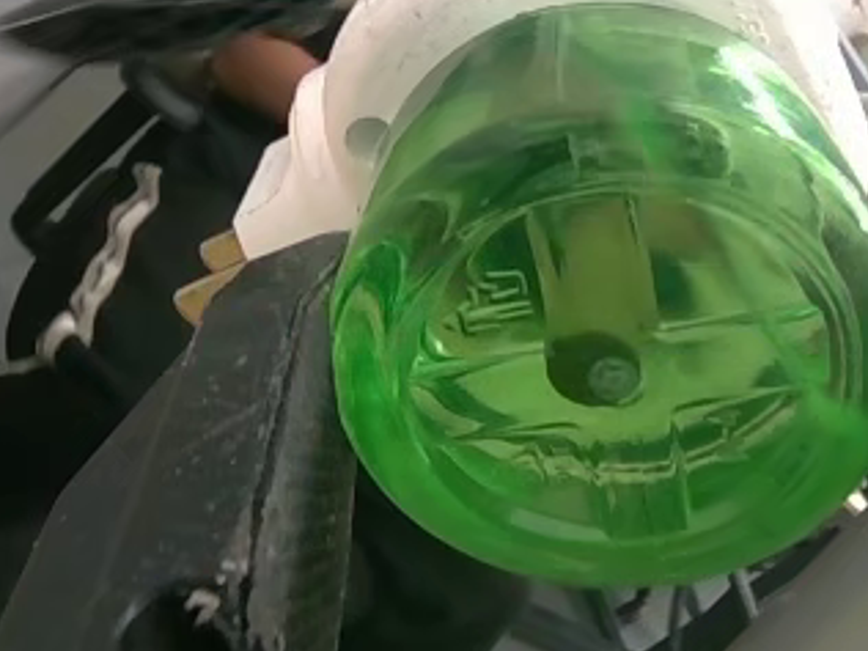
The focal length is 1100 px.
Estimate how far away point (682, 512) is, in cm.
8.5
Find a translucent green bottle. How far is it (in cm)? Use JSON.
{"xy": [616, 295], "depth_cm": 8.0}
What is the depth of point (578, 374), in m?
0.083
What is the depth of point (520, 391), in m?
0.084
